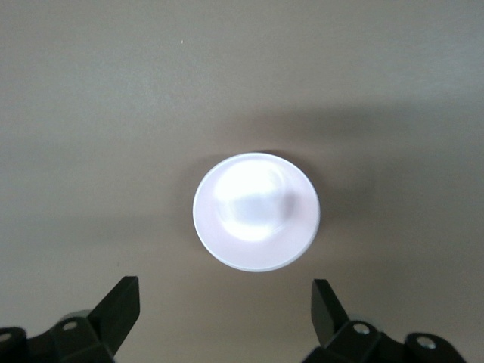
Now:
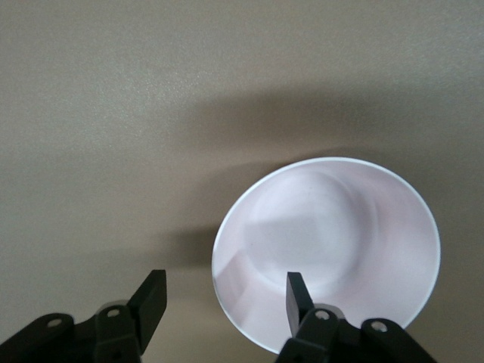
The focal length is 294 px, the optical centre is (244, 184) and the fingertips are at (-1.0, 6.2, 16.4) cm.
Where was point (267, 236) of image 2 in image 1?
[230, 200]
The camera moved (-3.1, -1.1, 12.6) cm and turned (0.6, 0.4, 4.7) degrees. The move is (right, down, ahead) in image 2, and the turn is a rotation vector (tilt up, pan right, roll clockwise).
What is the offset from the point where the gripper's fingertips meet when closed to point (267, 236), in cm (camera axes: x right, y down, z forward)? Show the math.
In image 1: (230, 200)
Lens distortion: small
Without the rotation = (230, 200) rotated by (-0.6, -0.4, -4.7) degrees = (229, 204)
Parallax in x = 229 - 267 = -38 px
Pixels from centre = 229 - 244 = -15 px
Depth = (focal length × move right - pixels from centre × move ahead) / parallax = (294 × (-3.1) - (-15) × 12.6) / (-38) = (-911.4 - (-189)) / (-38) = -722.4 / (-38) = 19.0 cm
Right of the camera = (x - centre x) × depth / focal length = (267 - 244) × 19.0 / 294 = 1.5 cm
Down from the camera = (y - centre y) × depth / focal length = (236 - 184) × 19.0 / 294 = 3.4 cm
Offset = (right, down, depth) - fingertips = (1.5, 3.4, 19.0) - (-1.0, 6.2, 16.4) = (2.5, -2.8, 2.6) cm
Between the fingers? no
